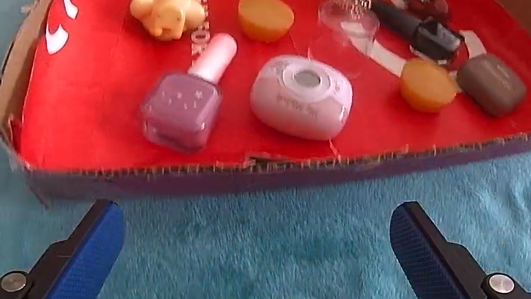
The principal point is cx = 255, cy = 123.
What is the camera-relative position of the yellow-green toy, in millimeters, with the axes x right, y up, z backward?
(-54, 59, -213)
